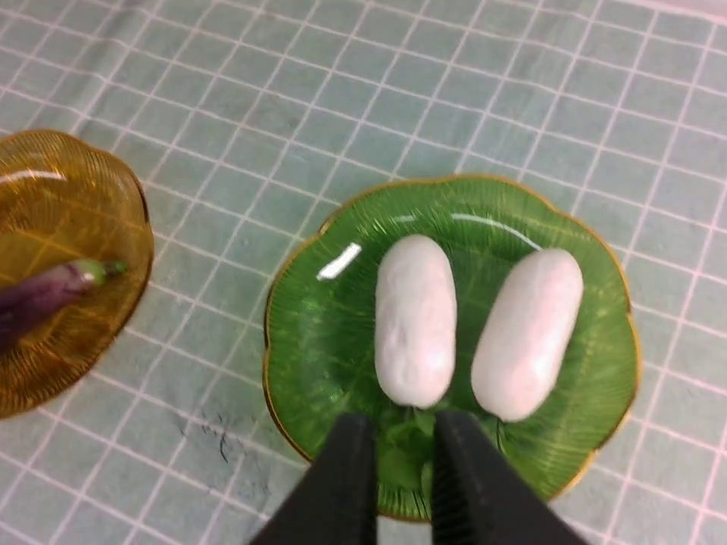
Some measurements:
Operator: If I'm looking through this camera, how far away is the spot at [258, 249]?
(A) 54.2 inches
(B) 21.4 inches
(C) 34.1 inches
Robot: (B)
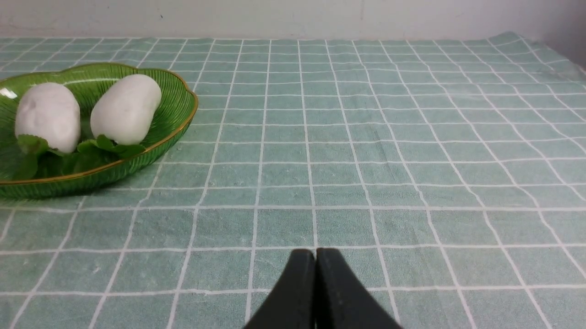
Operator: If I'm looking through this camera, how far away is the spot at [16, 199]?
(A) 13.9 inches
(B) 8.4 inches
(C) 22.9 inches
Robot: (A)
